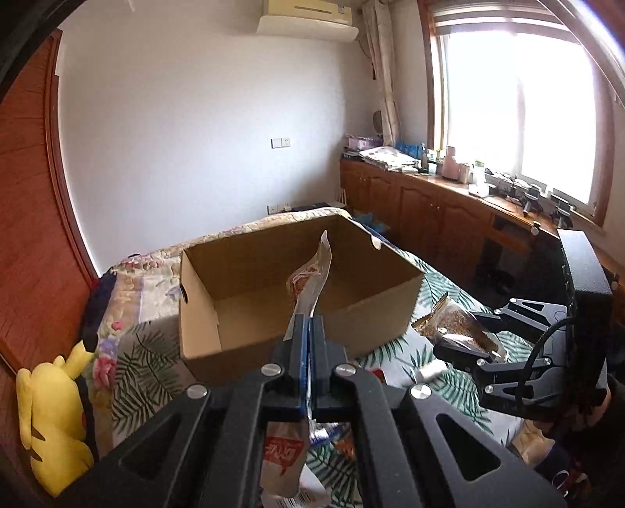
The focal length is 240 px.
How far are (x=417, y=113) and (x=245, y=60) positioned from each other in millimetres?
1492

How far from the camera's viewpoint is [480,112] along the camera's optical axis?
1204 mm

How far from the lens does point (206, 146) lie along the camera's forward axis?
1644 millimetres

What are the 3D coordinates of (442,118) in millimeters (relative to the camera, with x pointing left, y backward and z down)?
(-1072, -1494, -1147)

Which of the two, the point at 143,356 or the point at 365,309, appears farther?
the point at 143,356

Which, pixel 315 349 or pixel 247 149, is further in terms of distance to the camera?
pixel 247 149

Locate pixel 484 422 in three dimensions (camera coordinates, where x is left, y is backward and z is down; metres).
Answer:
(-0.234, -0.202, 0.220)

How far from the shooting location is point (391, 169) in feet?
5.34

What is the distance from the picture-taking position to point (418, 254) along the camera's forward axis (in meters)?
1.65

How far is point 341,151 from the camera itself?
2.17 metres

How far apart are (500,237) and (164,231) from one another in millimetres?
2436

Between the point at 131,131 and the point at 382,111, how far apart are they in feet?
6.86

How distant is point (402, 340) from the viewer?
0.35 meters

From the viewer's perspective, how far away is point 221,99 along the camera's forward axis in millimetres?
1494

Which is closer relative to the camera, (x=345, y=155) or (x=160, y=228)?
(x=160, y=228)

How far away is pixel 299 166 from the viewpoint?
2083 mm

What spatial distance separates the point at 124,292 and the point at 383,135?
235.5 cm

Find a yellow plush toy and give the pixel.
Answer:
(51, 410)
